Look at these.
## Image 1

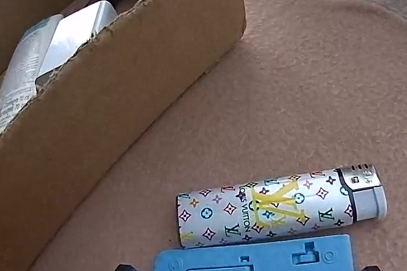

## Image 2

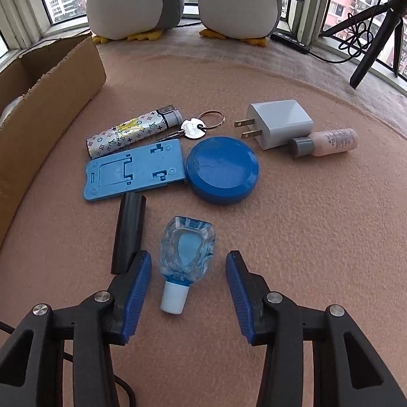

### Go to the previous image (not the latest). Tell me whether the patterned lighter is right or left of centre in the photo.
right

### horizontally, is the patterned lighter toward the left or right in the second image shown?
left

